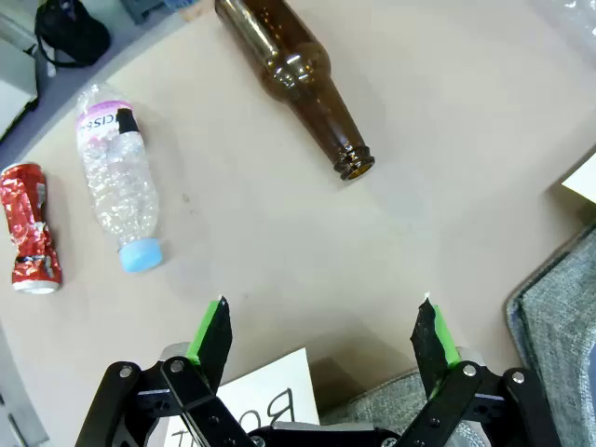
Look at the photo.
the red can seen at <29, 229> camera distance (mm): 252
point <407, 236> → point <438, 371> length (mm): 138
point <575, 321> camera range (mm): 132
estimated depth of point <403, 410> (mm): 200
